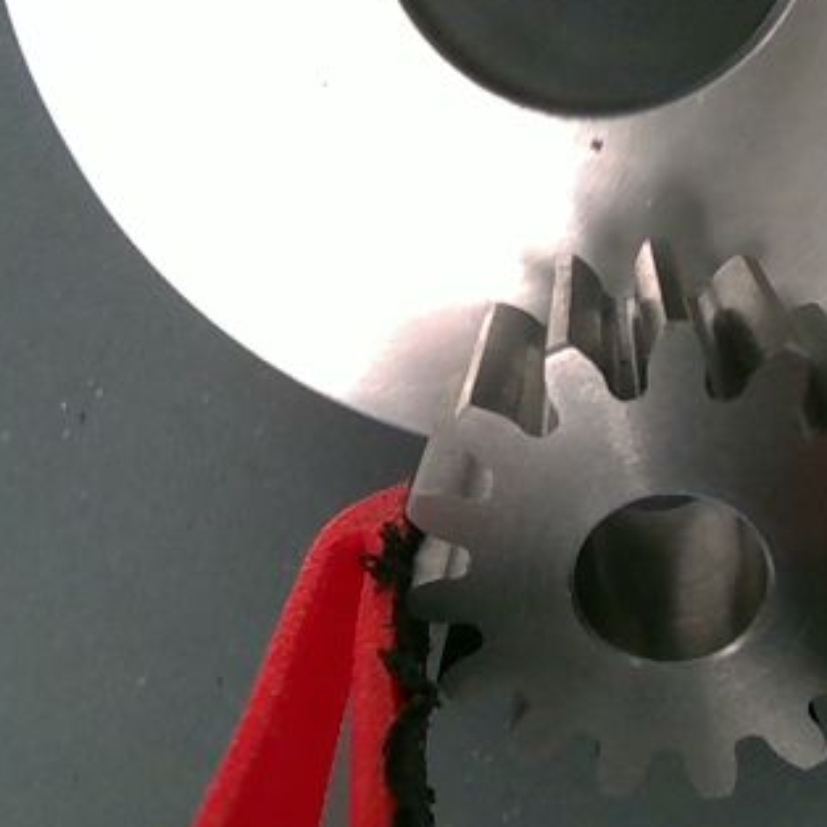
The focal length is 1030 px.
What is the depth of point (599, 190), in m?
0.118
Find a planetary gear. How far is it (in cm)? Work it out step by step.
Pixel: (715, 467)
Edge pixels: (583, 732), (781, 305)
Apparent size = √((781 - 583)² + (732 - 305)²) = 471 px
True size ≈ 3.9 cm
Distance = focal length × true size / apparent size = 1030 × 3.9 / 471 = 8.5 cm
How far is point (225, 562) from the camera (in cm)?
14.3
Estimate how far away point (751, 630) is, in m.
0.081
